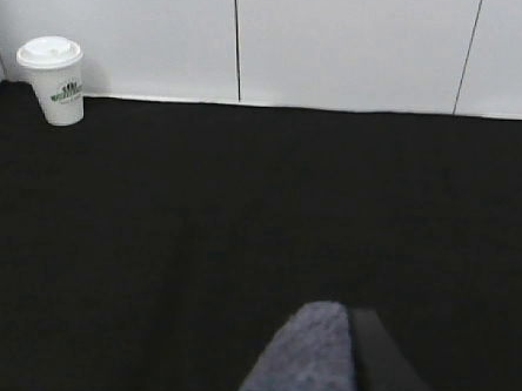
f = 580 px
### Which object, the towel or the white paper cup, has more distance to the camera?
white paper cup

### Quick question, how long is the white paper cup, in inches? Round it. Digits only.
5

